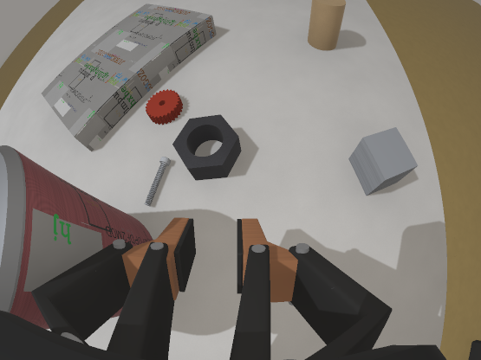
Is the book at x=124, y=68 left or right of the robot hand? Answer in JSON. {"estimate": "left"}
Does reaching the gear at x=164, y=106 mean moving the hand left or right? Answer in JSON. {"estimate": "left"}
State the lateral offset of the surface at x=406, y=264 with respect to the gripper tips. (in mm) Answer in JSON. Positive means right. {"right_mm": 125}
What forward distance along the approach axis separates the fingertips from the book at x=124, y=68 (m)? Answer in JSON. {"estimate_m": 0.103}
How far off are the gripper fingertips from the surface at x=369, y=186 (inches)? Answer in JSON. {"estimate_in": 4.1}
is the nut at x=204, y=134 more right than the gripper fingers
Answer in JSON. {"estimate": false}
